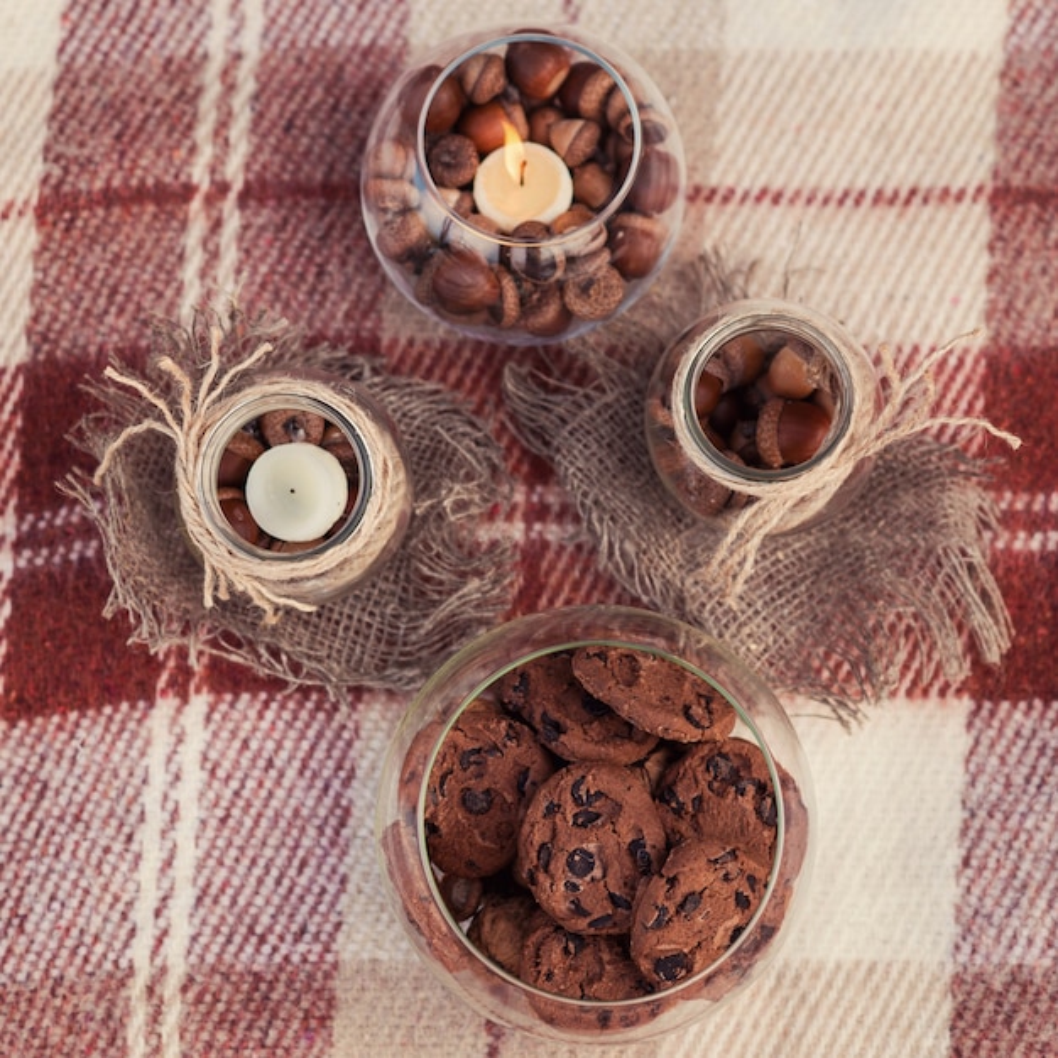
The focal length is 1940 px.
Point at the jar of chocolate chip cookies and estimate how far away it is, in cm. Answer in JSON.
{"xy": [595, 823], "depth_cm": 68.1}
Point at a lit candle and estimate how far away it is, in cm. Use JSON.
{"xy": [523, 183], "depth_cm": 73.7}
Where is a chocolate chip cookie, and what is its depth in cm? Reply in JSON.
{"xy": [590, 845], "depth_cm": 67.7}
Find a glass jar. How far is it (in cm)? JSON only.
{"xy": [477, 894], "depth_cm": 71.8}
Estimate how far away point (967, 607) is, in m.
0.804
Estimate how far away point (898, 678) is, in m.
0.807
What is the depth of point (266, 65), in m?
0.824
